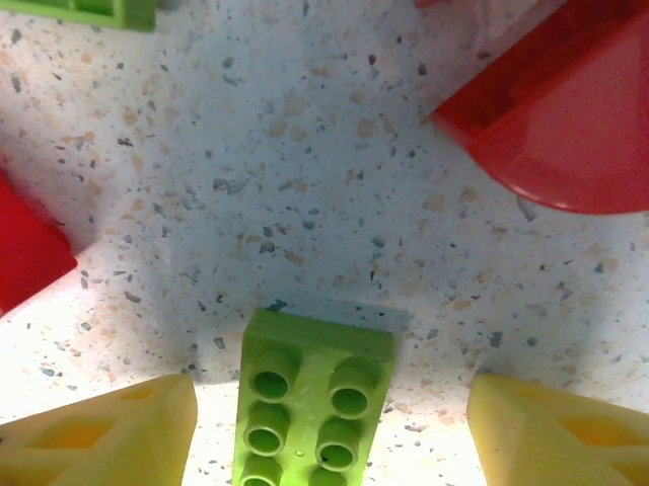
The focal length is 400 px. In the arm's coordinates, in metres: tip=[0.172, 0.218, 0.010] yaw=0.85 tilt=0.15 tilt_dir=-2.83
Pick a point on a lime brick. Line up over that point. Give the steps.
Lime brick: at (309, 400)
Spot straight below the gripper: (331, 394)
Error right in the image: about -0.003 m
Error up in the image: about 0.004 m
Image right, in the arm's axes = (cos(yaw), sin(yaw)) = (cos(0.85), sin(0.85)) = (0.660, 0.751)
Image up, in the arm's axes = (-sin(yaw), cos(yaw)) = (-0.751, 0.660)
Move = error right * image right + error up * image up = -0.003 * (0.660, 0.751) + 0.004 * (-0.751, 0.660) = (-0.005, 0.000) m
New position = tip + move = (0.172, 0.218) + (-0.005, 0.000) = (0.167, 0.218) m
Distance to move = sqrt((-0.005)^2 + 0.000^2) = 0.005 m
Already lined up (within 0.02 m)? 0.005 < 0.02, so yes
